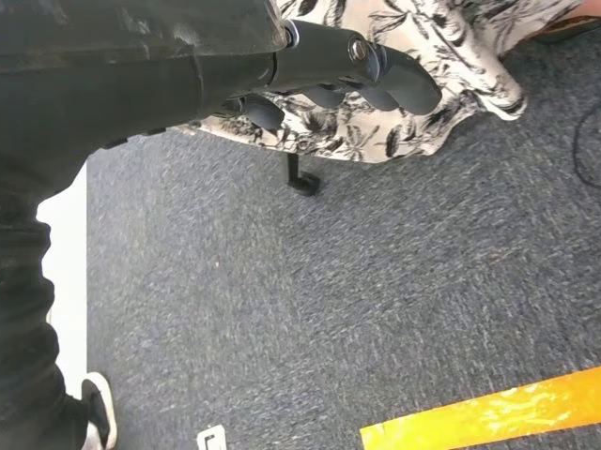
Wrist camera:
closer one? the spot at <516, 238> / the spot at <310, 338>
the spot at <516, 238>
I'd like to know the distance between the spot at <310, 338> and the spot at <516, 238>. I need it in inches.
approx. 18.1 inches
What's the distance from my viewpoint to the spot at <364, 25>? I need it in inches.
approx. 16.1 inches
